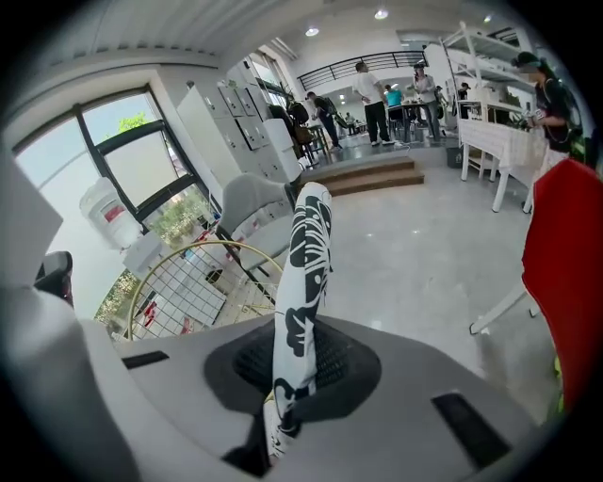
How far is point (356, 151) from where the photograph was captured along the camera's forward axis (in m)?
2.395

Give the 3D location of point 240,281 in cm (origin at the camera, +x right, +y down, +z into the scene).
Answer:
(-52.0, 32.7, 122.5)

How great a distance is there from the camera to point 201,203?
1.676 meters

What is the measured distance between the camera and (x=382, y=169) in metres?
1.682

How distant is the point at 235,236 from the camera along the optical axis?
56.23 inches

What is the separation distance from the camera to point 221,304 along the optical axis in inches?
43.74

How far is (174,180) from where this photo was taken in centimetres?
126.1

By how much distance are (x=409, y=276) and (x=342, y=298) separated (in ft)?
1.441

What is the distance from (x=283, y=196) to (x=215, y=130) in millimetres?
1070

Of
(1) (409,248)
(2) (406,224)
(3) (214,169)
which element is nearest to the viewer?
(1) (409,248)

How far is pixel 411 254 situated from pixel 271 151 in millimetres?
2019

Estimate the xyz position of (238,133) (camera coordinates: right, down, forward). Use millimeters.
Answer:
(-642, -1214, 1249)

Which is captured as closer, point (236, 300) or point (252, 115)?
point (236, 300)

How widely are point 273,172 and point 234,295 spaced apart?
1.568 metres

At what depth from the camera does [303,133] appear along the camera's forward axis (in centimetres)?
223.1

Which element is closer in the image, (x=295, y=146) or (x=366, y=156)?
(x=366, y=156)

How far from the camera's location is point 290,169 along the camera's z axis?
2102 mm

